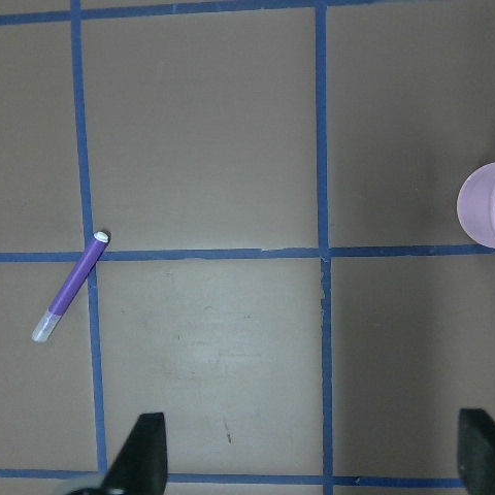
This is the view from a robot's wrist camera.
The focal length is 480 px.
(1) Which gripper-frame move puts the fingers right at the pen near (98, 242)?
Solution: 0.187 m to the left / 0.028 m up / 0.319 m forward
